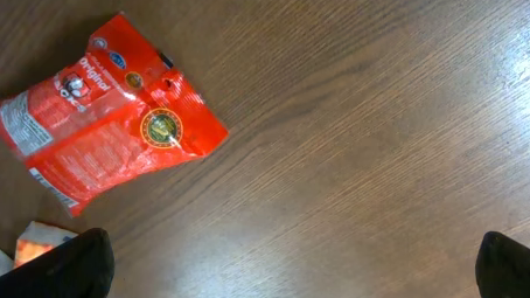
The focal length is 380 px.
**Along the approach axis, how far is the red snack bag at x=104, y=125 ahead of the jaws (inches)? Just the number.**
6.2

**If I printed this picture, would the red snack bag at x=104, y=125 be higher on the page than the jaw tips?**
yes

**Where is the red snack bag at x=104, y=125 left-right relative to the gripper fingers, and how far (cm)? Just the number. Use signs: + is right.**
-13.0

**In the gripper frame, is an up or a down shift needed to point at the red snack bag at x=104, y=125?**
down

